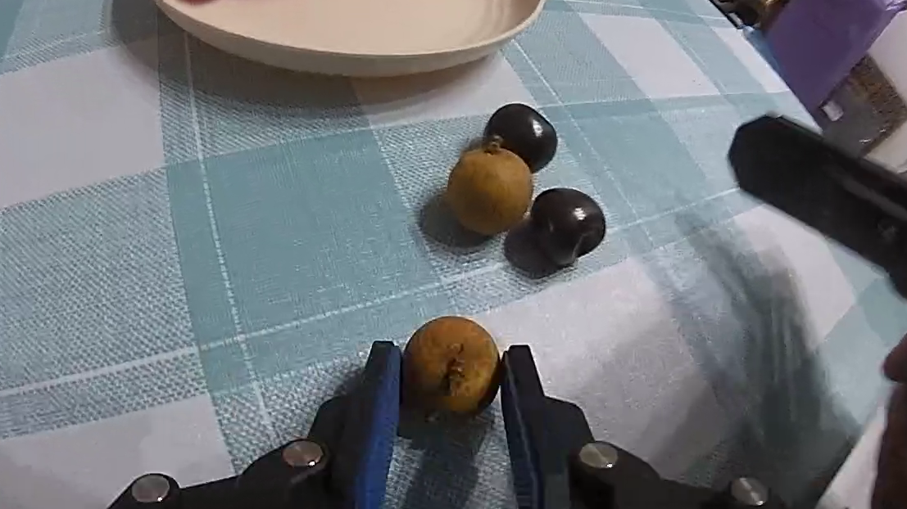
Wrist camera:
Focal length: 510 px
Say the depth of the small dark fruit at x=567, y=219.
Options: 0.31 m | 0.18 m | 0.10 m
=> 0.18 m
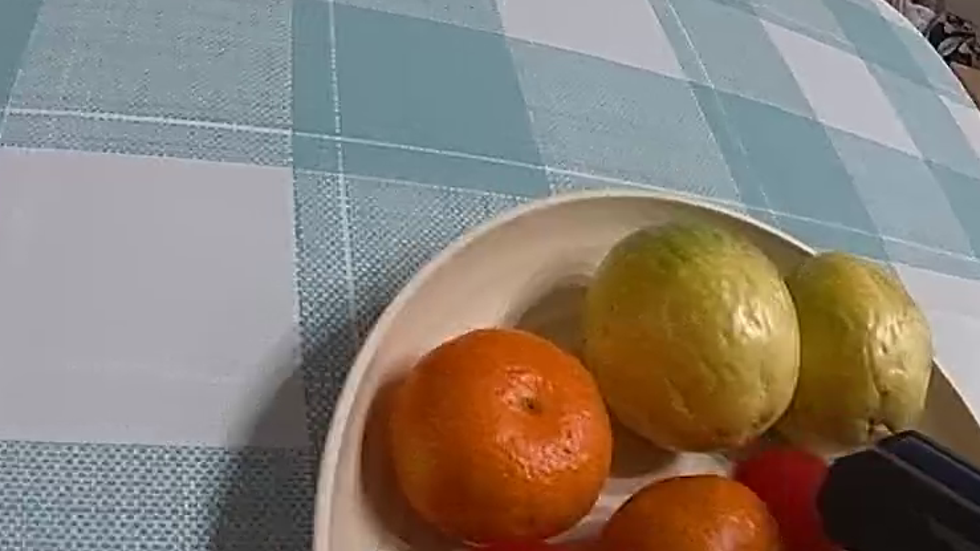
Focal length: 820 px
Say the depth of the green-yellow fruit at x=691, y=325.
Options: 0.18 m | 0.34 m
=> 0.18 m
